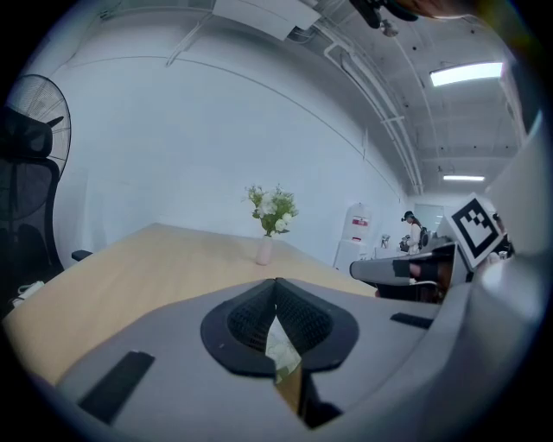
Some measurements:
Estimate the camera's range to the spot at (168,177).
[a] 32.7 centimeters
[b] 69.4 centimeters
b
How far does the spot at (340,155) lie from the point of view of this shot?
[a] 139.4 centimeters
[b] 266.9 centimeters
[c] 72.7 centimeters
a
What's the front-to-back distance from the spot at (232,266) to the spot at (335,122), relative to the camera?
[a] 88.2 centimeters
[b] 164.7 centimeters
a
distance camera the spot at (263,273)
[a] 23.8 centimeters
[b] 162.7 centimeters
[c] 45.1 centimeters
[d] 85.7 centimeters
c
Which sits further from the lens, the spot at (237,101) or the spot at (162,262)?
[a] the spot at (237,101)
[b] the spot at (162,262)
a
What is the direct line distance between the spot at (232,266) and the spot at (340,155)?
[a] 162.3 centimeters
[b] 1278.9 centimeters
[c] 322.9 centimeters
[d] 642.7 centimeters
a
